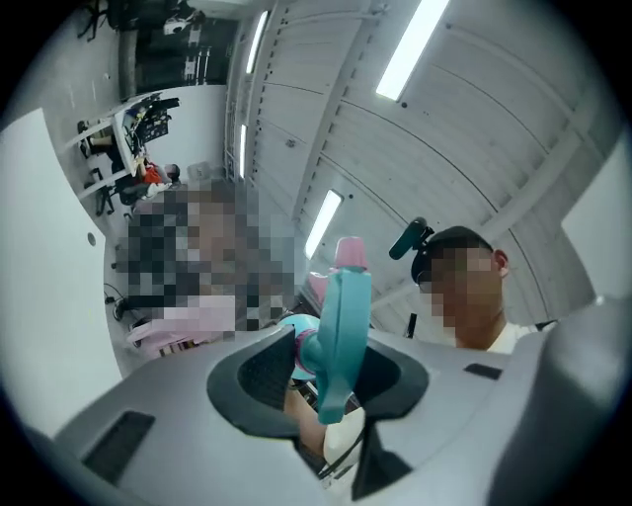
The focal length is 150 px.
The distance between the camera and the spot at (297,209) comes out to 8 feet.
The 3D distance between the spot at (297,209) and the spot at (343,152) comes to 4 feet.
The spot at (312,214) has a depth from the camera of 8 feet.
